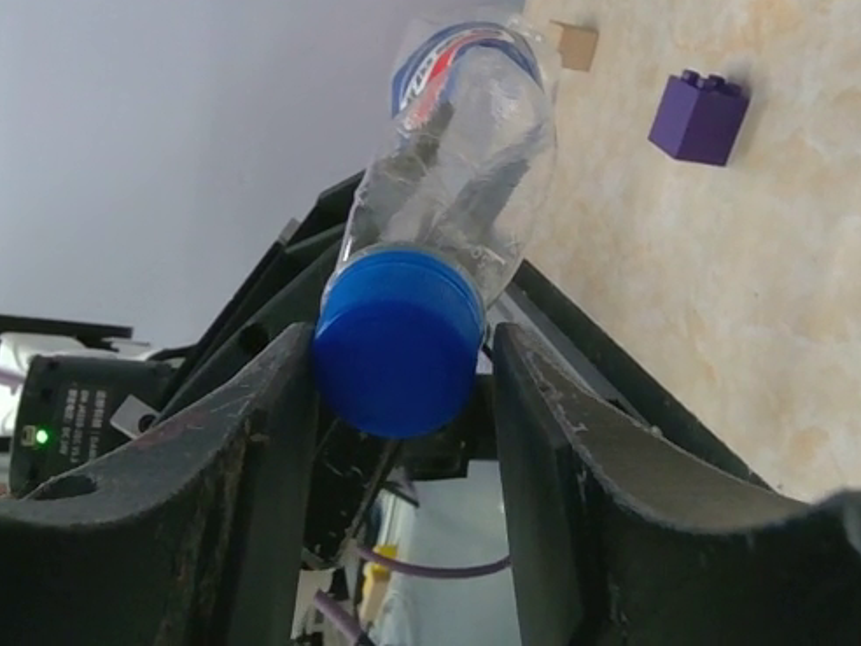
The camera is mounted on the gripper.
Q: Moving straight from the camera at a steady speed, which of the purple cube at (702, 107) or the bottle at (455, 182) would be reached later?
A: the purple cube
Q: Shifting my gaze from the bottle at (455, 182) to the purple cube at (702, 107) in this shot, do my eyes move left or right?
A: right
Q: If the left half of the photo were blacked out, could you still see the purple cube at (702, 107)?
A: yes
